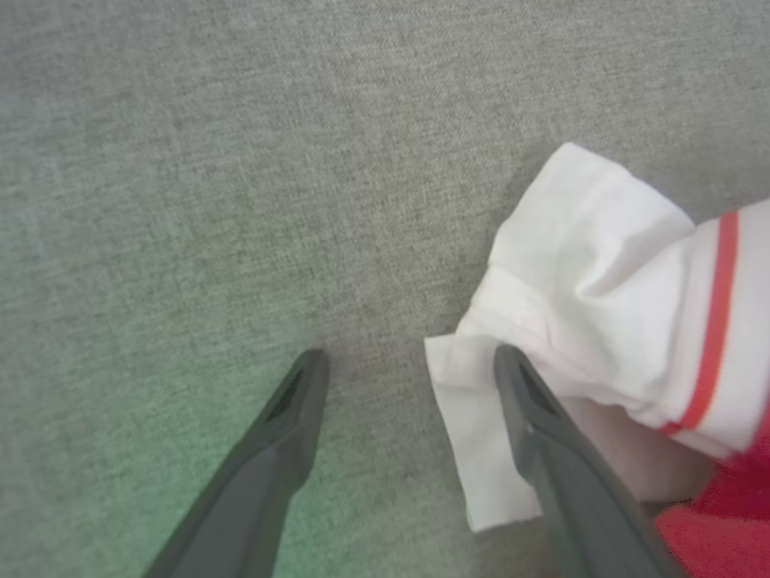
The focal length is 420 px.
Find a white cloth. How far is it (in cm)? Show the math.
Position in the image: (578, 298)
Edges: (426, 352), (678, 313)
Apparent size = sqrt((678 - 426)^2 + (352 - 313)^2) = 255 px
Real size ≈ 5.8 cm
Distance = focal length * real size / apparent size = 420 * 5.8 / 255 = 9.6 cm
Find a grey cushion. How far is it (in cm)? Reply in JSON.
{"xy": [201, 178], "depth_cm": 9.9}
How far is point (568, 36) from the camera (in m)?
0.114
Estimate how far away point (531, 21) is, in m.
0.112
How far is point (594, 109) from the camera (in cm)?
11.3
